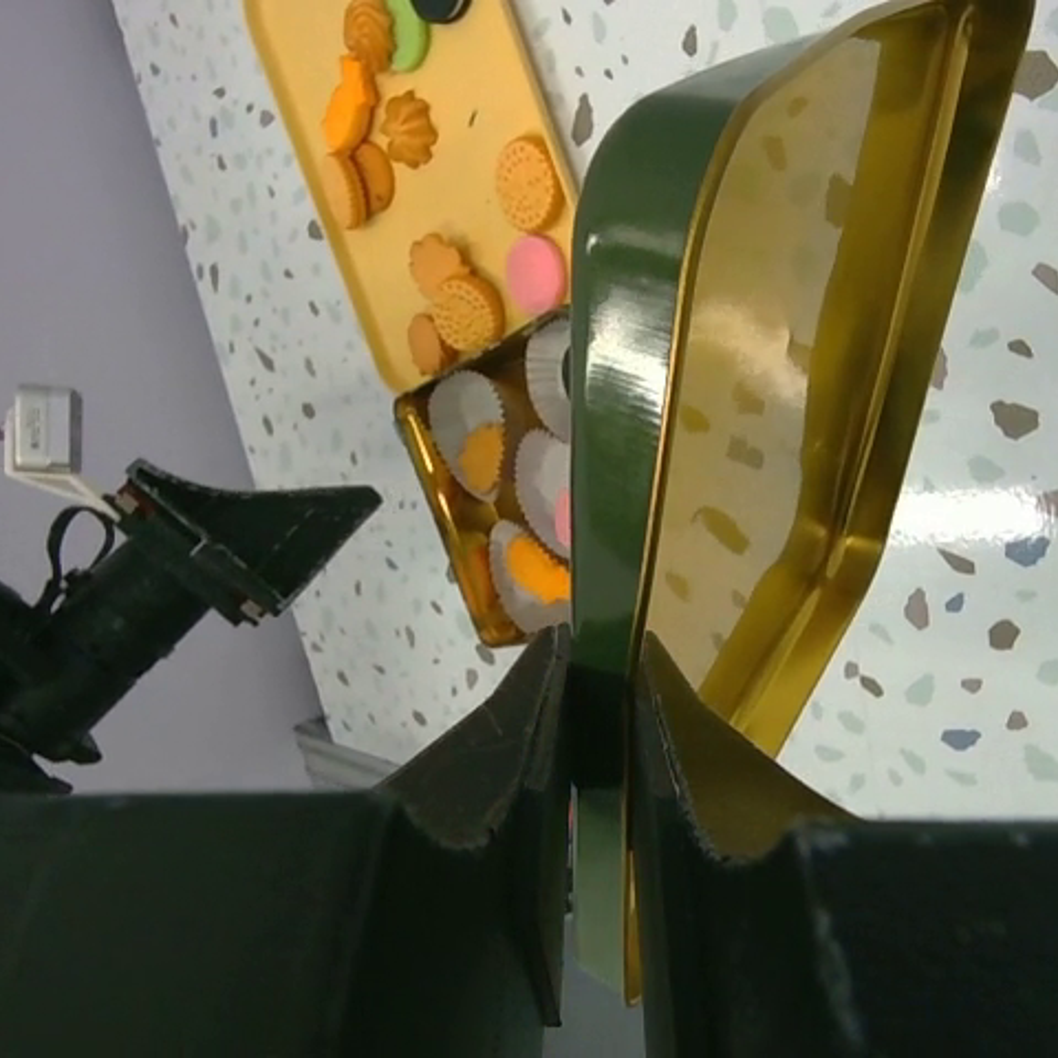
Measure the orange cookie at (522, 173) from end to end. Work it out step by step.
Physical size ≈ 4.8 cm
Edges: (511, 141), (542, 228)
Size in the image = √((542 − 511)² + (228 − 141)²) = 92 px
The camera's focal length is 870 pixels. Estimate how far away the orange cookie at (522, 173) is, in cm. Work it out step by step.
Depth = focal length × physical size ÷ size in the image = 870 × 4.8 ÷ 92 = 45.4 cm
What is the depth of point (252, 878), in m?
0.032
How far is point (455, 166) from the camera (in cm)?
51.0
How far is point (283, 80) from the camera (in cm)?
59.2
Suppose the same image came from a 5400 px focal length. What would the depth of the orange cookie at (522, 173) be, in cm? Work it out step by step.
Depth = focal length × physical size ÷ size in the image = 5400 × 4.8 ÷ 92 = 281.7 cm
